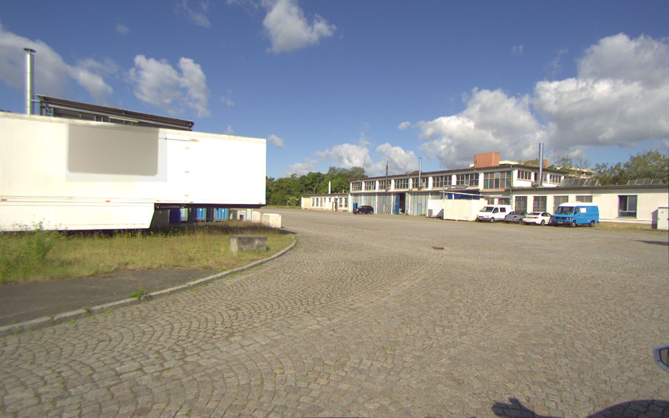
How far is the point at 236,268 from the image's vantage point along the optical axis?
776 centimetres

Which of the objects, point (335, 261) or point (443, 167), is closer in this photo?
point (335, 261)

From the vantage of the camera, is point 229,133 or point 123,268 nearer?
point 123,268

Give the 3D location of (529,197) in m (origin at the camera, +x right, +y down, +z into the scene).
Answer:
(24.52, -1.69, 43.63)

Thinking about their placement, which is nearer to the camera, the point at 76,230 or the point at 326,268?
the point at 326,268

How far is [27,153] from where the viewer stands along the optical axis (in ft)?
32.9

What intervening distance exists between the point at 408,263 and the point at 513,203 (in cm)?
4206

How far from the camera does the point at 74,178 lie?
10.5 metres

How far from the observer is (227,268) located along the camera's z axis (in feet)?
24.3

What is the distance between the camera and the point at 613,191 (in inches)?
1419

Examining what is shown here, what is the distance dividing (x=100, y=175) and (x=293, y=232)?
8111 millimetres

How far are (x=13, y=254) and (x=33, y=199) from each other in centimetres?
492

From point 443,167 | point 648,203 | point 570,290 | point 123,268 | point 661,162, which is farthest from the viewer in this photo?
point 661,162

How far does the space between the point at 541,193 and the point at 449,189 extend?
433 inches

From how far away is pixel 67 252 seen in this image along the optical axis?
7.78 m

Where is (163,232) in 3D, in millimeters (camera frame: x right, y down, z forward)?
(-6598, 782, 13076)

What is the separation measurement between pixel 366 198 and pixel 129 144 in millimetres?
63174

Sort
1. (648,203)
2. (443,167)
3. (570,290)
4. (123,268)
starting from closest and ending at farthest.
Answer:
(570,290), (123,268), (648,203), (443,167)

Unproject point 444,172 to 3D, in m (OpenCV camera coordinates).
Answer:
(17.50, -6.07, 55.83)

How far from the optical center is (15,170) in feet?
32.4

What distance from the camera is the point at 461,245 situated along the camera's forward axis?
567 inches

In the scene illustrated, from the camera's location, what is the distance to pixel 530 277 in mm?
7597

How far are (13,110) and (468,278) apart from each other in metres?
13.0
